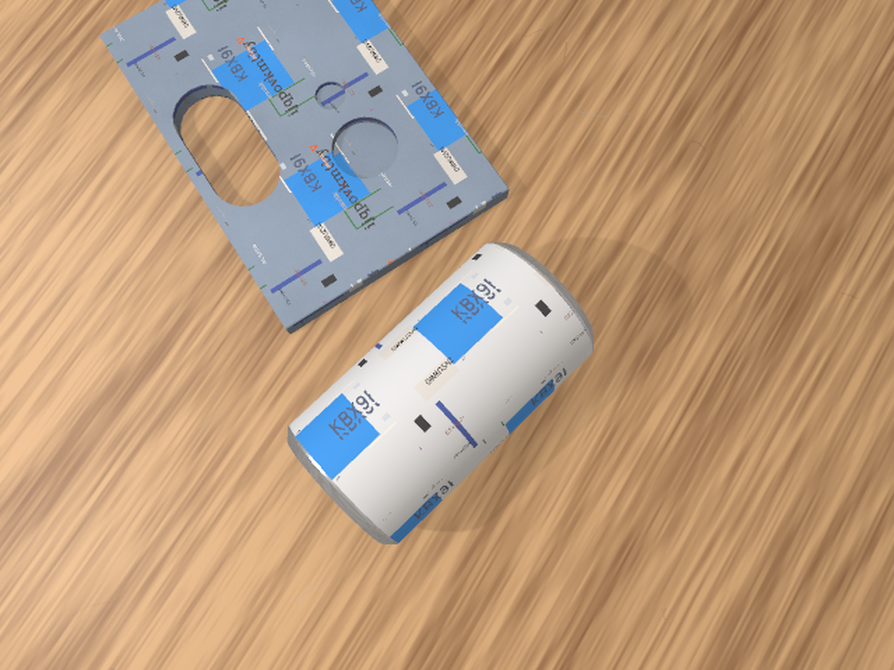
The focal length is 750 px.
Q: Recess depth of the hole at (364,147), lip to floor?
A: 0.5cm
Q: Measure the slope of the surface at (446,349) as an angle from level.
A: 12°
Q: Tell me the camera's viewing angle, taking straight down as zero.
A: 12°
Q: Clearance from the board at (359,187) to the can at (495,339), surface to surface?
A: 2.8cm
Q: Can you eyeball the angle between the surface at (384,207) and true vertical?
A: 90°
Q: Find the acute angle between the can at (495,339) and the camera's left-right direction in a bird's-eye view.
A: 44°
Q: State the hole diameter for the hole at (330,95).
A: 1.5cm
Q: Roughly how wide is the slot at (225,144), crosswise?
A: 3.4cm
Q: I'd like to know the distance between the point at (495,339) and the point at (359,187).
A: 11.8cm
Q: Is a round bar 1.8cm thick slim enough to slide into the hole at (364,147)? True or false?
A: True
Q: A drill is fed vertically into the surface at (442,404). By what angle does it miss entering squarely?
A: 13°
